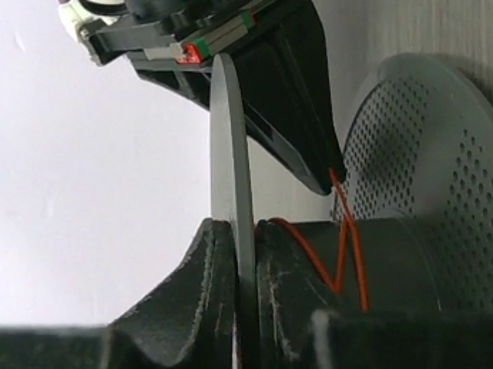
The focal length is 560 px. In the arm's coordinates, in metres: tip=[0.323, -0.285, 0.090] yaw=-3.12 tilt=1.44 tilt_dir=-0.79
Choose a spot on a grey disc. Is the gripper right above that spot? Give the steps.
Grey disc: at (435, 161)
Where the gripper would land: (480, 220)
Gap right in the picture ≈ -0.030 m
Gap up in the picture ≈ 0.016 m
Picture right, in the arm's axes = (cos(yaw), sin(yaw)) = (cos(-3.12), sin(-3.12)) = (-1.000, -0.022)
Picture up, in the arm's axes = (-sin(yaw), cos(yaw)) = (0.022, -1.000)
Move = gap right × picture right + gap up × picture up = -0.030 × (-1.000, -0.022) + 0.016 × (0.022, -1.000) = (0.030, -0.015) m
New position = tip + move = (0.323, -0.285) + (0.030, -0.015) = (0.353, -0.300) m
Length of the move = √(0.030² + (-0.015)²) = 0.034 m
Lined up (within 0.02 m)? 0.034 ≥ 0.02, so no
